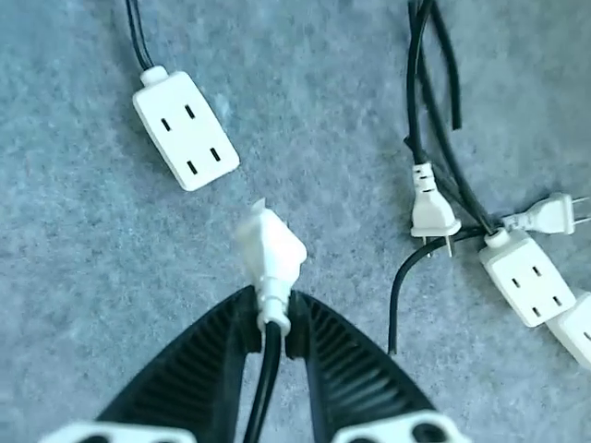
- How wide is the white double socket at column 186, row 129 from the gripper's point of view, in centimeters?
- Approximately 3cm.
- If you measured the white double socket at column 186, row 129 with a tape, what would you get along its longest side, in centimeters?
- I'd put the white double socket at column 186, row 129 at 6cm.
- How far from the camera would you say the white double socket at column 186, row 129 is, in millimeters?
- Around 185mm.
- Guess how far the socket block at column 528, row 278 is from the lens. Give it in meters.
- It's 0.22m away.
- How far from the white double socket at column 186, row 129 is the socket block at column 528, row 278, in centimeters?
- I get 19cm.
